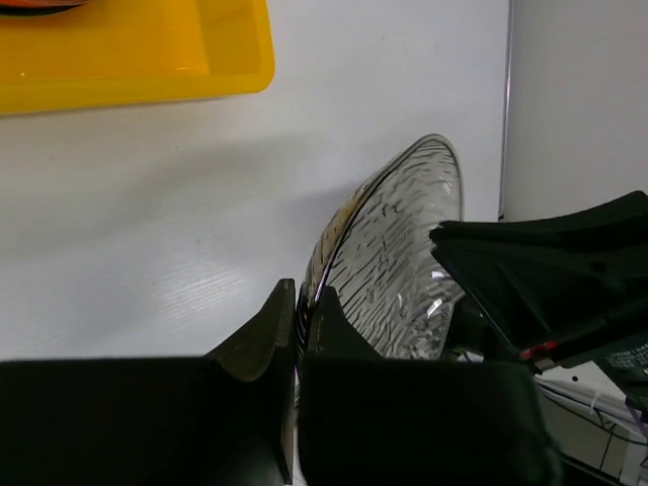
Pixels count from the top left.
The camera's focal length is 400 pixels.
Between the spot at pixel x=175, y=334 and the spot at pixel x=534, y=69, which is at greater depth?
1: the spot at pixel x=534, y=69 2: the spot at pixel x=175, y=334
1
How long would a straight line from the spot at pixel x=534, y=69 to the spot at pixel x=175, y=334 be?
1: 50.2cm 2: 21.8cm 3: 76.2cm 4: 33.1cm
3
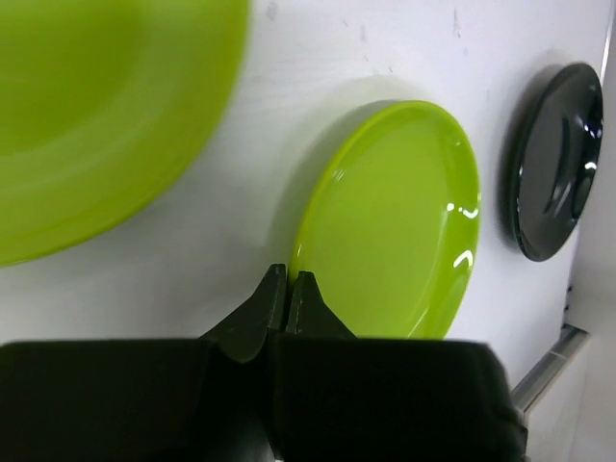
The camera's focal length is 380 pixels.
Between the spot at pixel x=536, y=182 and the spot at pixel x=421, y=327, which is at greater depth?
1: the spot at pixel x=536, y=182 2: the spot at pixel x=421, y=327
1
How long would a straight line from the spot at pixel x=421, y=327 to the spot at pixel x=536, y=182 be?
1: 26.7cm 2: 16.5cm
2
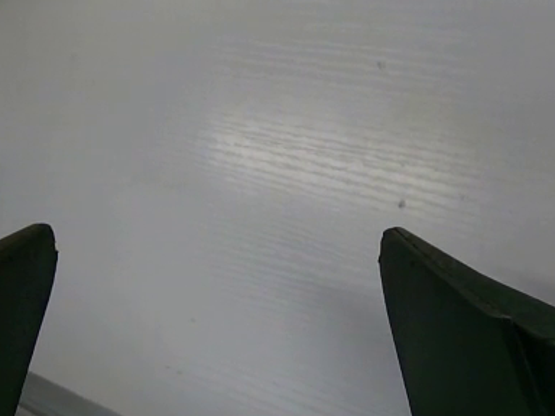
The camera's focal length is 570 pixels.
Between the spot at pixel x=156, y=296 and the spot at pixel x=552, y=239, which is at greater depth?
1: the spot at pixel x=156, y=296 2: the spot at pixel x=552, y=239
1
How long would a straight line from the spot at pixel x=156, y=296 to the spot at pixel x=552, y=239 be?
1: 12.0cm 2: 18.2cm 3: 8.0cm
2
